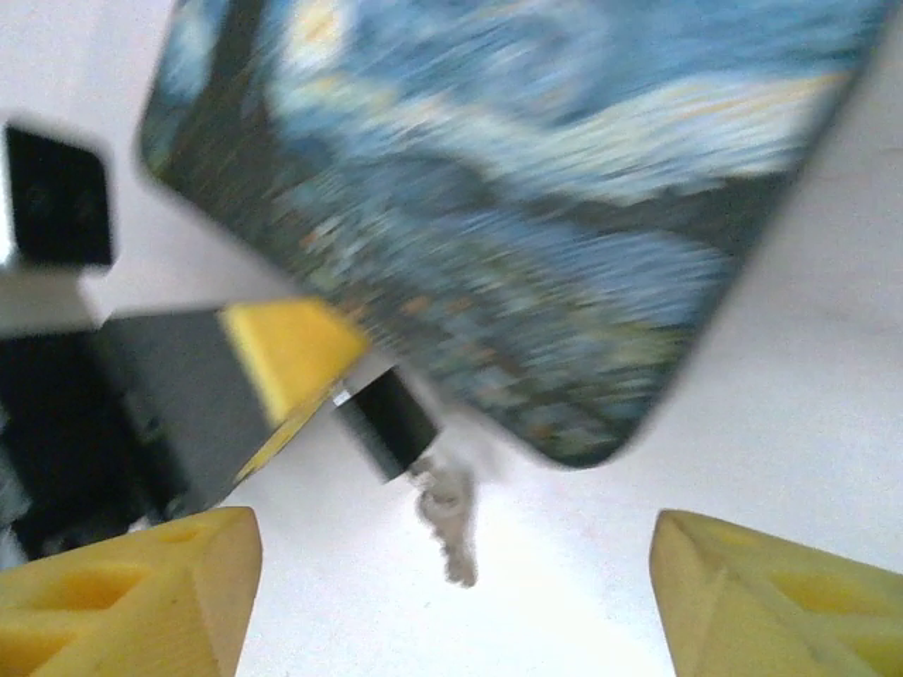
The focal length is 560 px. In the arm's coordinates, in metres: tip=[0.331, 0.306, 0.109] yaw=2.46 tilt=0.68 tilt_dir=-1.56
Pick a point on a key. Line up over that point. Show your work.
Key: at (449, 529)
Spot straight below the gripper: (591, 455)
Offset right in the image: about -0.049 m
Offset up in the image: about -0.029 m
Image right, in the arm's axes = (cos(yaw), sin(yaw)) = (cos(2.46), sin(2.46)) = (-0.777, 0.630)
Image up, in the arm's axes = (-sin(yaw), cos(yaw)) = (-0.630, -0.777)
Move = offset right * image right + offset up * image up = -0.049 * (-0.777, 0.630) + (-0.029) * (-0.630, -0.777) = (0.056, -0.008) m
New position = tip + move = (0.331, 0.306) + (0.056, -0.008) = (0.387, 0.298) m
Length of the move = sqrt(0.056^2 + (-0.008)^2) = 0.057 m
Lined up before the move (within 0.02 m)? 0.057 >= 0.02, so no
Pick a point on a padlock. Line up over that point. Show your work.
Padlock: at (388, 419)
Spot straight below the gripper: (591, 455)
Offset right in the image: about -0.051 m
Offset up in the image: about 0.012 m
Image right, in the arm's axes = (cos(yaw), sin(yaw)) = (cos(2.46), sin(2.46)) = (-0.777, 0.630)
Image up, in the arm's axes = (-sin(yaw), cos(yaw)) = (-0.630, -0.777)
Move = offset right * image right + offset up * image up = -0.051 * (-0.777, 0.630) + 0.012 * (-0.630, -0.777) = (0.032, -0.041) m
New position = tip + move = (0.331, 0.306) + (0.032, -0.041) = (0.363, 0.265) m
Length of the move = sqrt(0.032^2 + (-0.041)^2) = 0.052 m
Lined up before the move (within 0.02 m)? 0.052 >= 0.02, so no
